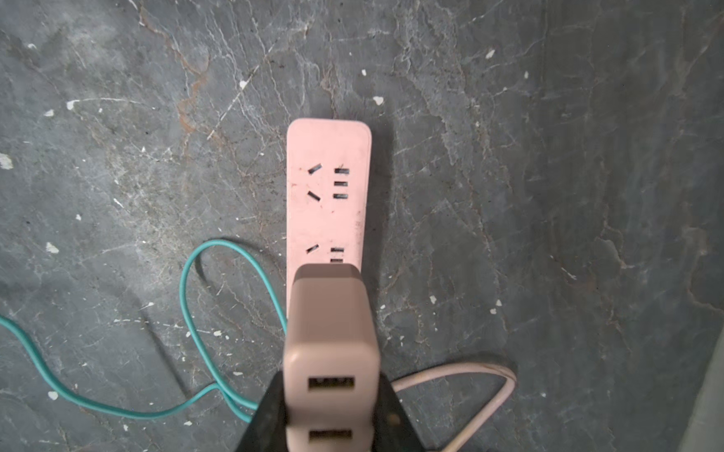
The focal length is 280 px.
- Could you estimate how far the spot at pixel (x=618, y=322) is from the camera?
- 25.5 cm
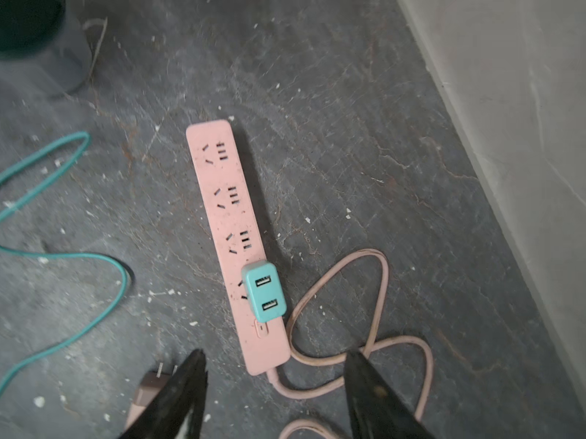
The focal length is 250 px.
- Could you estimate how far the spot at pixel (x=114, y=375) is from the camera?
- 21.4 cm
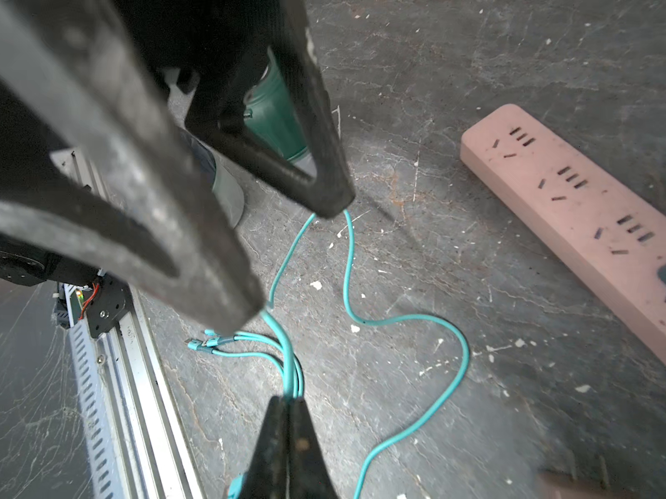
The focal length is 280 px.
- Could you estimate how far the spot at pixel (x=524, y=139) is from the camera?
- 23.0 cm
